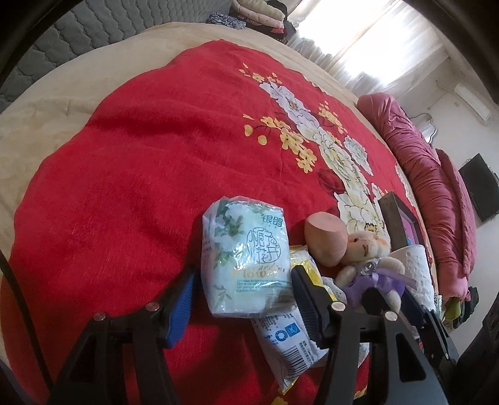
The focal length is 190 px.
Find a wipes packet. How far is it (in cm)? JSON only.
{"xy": [245, 256], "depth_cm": 10.7}
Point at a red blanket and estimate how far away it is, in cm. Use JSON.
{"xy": [108, 218], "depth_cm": 9.3}
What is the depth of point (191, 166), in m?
0.145
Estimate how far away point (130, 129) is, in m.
0.134
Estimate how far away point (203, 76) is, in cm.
21.9
